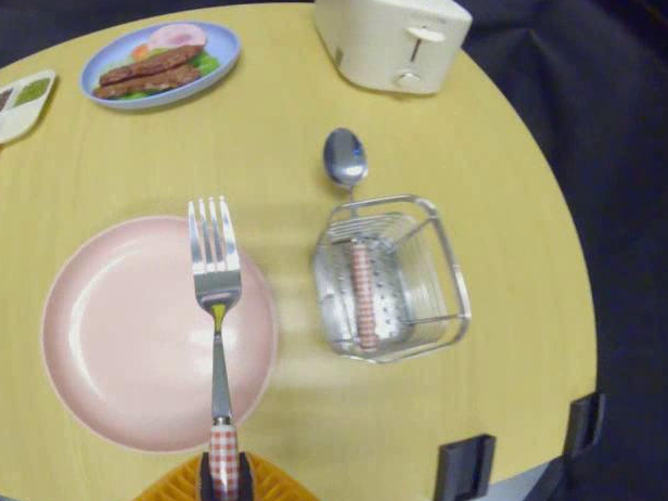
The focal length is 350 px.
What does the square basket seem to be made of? It seems to be made of shiny, silver-colored metal.
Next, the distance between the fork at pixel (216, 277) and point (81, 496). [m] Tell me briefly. Roughly 0.300 metres in a straight line.
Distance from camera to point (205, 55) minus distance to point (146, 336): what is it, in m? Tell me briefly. Roughly 0.110 metres farther from the camera.
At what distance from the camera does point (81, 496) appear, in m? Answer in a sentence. The depth is 0.180 metres.
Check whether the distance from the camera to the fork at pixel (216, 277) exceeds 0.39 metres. No.
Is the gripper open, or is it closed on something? It looks closed around the red-and-white checkered handle of a fork.
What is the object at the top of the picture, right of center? It looks like a white toaster with a lever and a knob on its side.
